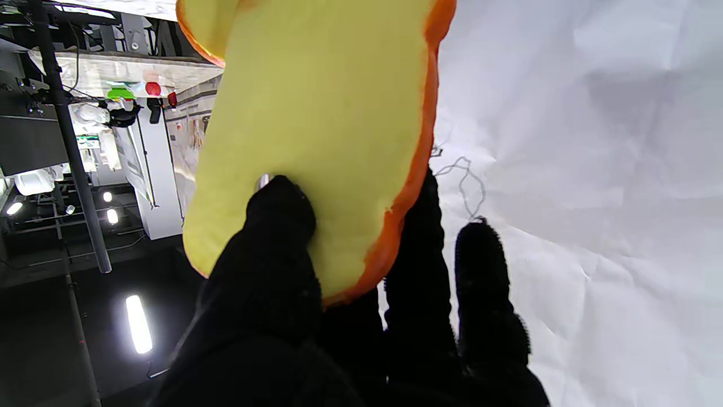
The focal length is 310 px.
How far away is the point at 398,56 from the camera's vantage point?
3.93 inches

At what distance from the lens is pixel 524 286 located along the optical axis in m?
0.64

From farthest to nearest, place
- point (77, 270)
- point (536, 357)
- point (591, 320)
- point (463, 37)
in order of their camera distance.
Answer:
point (77, 270) → point (463, 37) → point (536, 357) → point (591, 320)

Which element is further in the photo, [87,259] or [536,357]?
[87,259]

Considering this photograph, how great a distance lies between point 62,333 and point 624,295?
5326mm

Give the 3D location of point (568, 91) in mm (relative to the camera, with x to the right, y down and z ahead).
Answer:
(422, -246, 605)

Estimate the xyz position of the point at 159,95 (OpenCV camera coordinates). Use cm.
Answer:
(-113.3, -69.6, 177.4)

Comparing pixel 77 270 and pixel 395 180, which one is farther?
pixel 77 270

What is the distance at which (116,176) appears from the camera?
4.23 meters

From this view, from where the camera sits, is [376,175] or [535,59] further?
[535,59]

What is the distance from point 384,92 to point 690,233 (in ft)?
1.99

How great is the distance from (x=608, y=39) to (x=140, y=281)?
5367 mm

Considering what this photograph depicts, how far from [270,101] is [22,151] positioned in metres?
1.22

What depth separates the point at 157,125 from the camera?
2.83 m

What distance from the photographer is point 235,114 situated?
0.413 ft

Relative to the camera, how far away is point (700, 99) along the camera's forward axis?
45.9 centimetres

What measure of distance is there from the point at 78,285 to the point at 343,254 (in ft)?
18.71

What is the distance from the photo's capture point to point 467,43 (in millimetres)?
668

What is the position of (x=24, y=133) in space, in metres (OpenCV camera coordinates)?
(-0.984, -0.246, 0.900)

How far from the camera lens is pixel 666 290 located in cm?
46.3

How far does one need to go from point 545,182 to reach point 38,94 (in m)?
1.46

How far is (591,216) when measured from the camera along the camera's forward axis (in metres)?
0.56

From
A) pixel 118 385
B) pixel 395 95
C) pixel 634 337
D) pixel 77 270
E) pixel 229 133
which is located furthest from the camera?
pixel 77 270
